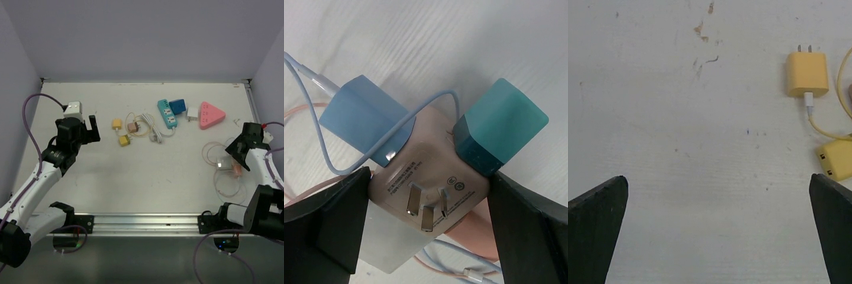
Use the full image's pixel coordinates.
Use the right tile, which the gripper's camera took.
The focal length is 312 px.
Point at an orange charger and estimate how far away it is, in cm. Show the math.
Pixel: (807, 75)
Endpoints: (786, 74), (827, 74)
Size in the image = 827 - 786 = 41 px
Physical size ≈ 4.4 cm
Distance = focal length × physical size / size in the image = 312 × 4.4 / 41 = 33.5 cm
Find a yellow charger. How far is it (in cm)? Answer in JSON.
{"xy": [845, 156], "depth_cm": 31.2}
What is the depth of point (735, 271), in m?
0.299
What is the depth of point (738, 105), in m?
0.341
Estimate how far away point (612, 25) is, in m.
0.347
